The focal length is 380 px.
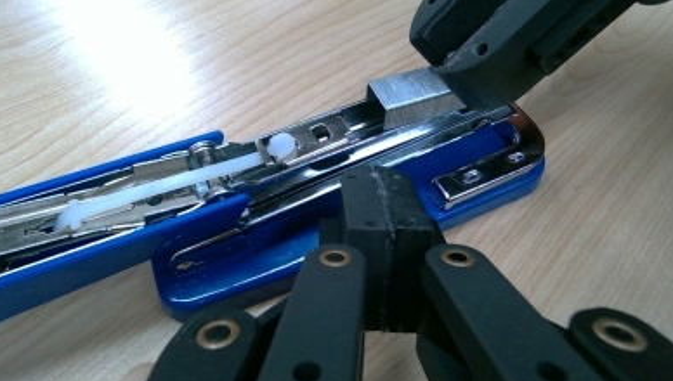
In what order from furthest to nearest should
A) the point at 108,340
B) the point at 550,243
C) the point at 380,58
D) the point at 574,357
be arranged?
the point at 380,58 > the point at 550,243 > the point at 108,340 > the point at 574,357

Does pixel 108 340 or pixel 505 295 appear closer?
pixel 505 295

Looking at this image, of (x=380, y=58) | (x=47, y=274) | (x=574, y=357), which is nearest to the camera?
(x=574, y=357)

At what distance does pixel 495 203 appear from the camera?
12.4cm

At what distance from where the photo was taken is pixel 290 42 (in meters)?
0.181

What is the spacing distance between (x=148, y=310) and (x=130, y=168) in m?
0.042

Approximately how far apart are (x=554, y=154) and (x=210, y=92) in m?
0.141

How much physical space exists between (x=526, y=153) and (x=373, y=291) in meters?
0.078

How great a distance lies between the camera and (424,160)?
114 millimetres

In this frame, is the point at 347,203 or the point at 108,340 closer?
the point at 347,203

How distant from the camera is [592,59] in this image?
0.585 ft

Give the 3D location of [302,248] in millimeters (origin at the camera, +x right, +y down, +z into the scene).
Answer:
(-10, 17, 109)

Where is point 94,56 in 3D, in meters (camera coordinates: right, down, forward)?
(-0.112, -0.062, 0.173)

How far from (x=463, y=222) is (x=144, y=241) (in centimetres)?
9.5

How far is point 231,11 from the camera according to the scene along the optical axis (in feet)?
0.643

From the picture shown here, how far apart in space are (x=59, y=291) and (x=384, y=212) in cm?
7.9

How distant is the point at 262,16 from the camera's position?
0.635 ft

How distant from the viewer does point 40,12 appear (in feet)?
0.629

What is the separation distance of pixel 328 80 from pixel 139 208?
103 millimetres

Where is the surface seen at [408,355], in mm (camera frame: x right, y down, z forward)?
(20, 45, 102)

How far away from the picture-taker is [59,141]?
14.3cm

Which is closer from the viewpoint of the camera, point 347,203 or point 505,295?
point 505,295

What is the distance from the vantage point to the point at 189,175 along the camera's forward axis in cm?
9.6
